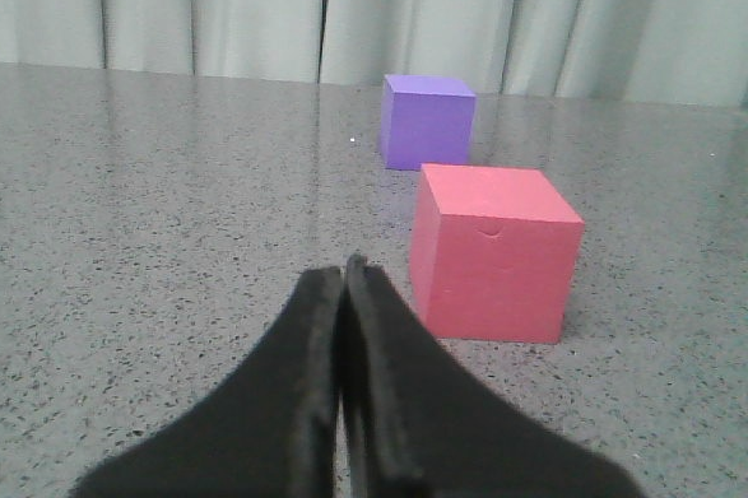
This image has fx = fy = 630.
Input: A robot must accept the correct claim about distance to the camera. Which does it accept: the purple cube near (426,119) is nearer or the pink-red cube near (497,233) is nearer?
(A) the pink-red cube is nearer
(B) the purple cube is nearer
Output: A
Input: Would the pink-red cube near (497,233) lead if the purple cube near (426,119) and the pink-red cube near (497,233) got reeled in toward the camera together?
(A) no
(B) yes
Output: B
